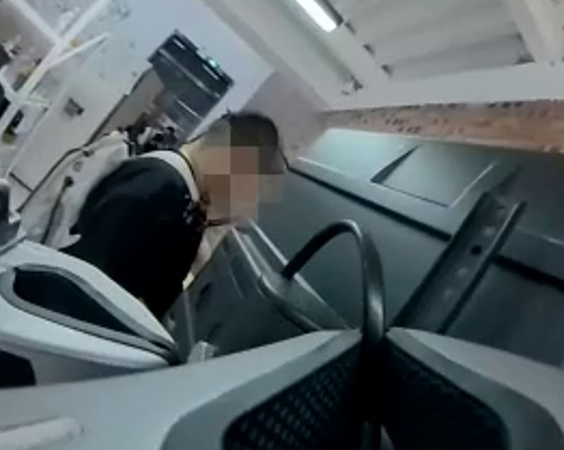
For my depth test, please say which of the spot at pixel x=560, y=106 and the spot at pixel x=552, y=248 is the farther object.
The spot at pixel x=560, y=106 is the farther one.
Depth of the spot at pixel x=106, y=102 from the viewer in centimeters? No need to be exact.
Around 323 cm.
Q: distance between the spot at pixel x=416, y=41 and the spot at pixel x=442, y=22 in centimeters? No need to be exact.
Somewhere around 31 cm.
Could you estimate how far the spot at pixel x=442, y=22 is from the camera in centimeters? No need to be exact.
That's 149 cm.
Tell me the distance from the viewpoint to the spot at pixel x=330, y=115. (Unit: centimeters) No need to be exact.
Somewhere near 274 cm.
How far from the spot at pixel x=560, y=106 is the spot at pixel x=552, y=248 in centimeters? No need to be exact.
Estimated: 119 cm.
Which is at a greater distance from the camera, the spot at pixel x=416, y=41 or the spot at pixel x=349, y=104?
It would be the spot at pixel x=349, y=104.
